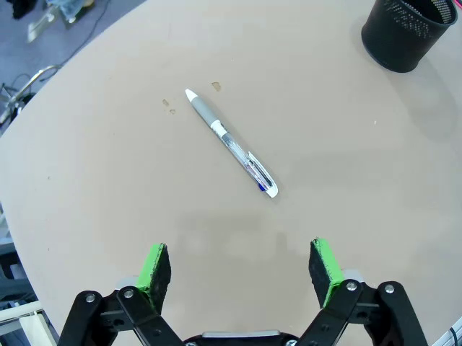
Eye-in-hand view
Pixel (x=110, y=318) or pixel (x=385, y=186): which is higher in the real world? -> It's pixel (x=110, y=318).
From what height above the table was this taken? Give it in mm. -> It's 246 millimeters up.
